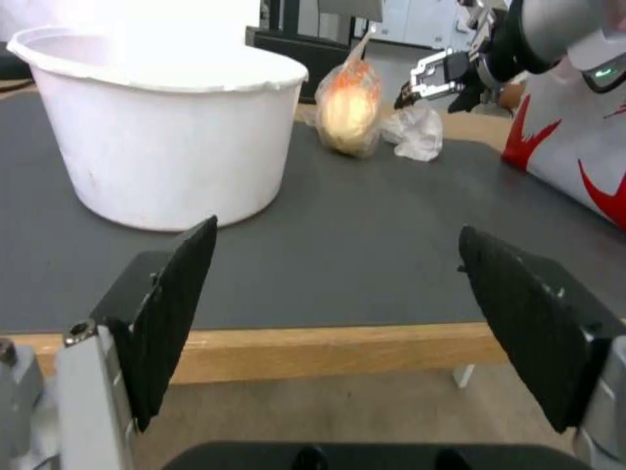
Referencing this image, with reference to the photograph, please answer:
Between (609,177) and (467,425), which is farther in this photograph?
(467,425)

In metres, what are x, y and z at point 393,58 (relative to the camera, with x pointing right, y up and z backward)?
(0.725, 1.146, -2.766)

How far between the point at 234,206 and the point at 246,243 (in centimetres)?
2.4

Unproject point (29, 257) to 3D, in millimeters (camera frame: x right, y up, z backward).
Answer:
(-171, -11, -191)

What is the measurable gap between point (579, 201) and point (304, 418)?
93.4 cm

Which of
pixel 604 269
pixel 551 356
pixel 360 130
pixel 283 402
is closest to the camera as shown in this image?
pixel 551 356

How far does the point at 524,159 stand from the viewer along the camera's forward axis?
485 millimetres

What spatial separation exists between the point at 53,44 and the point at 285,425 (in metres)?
1.02

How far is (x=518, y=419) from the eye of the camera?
120.3 cm

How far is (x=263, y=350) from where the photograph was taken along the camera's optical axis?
171 mm

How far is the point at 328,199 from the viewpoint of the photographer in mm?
307

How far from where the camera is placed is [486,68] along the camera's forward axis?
15.29 inches

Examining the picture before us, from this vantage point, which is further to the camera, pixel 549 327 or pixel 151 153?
pixel 151 153

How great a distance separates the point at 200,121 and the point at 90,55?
7.20 inches

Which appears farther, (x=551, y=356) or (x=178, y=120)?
(x=178, y=120)

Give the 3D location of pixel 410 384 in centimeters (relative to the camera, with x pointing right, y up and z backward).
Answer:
(39.6, -45.2, -125.0)

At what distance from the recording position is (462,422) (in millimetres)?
1161

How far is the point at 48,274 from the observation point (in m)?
0.18

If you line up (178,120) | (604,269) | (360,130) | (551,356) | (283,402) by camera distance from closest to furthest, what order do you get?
1. (551,356)
2. (178,120)
3. (604,269)
4. (360,130)
5. (283,402)

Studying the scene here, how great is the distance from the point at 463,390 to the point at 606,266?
1131mm

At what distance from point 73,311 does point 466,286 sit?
0.823ft

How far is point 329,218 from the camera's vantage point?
278mm

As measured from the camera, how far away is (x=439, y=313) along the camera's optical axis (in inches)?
8.10
